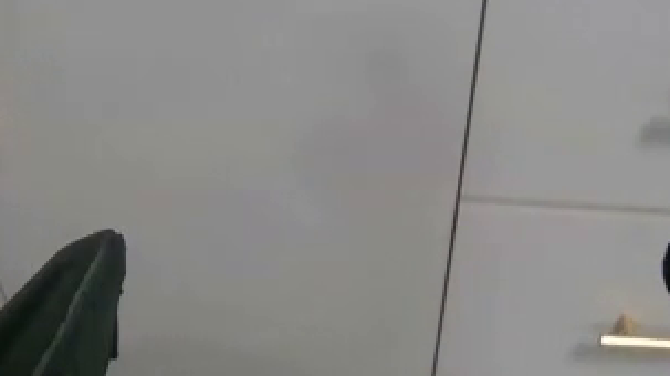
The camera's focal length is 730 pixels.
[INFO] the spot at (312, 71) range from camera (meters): 0.459
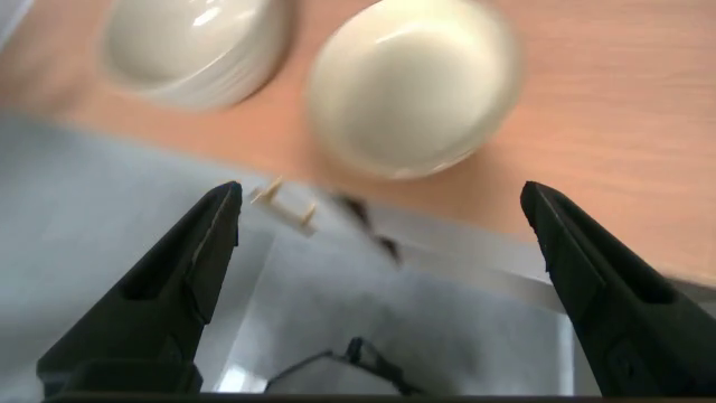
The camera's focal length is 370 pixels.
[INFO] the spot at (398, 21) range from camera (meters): 0.287
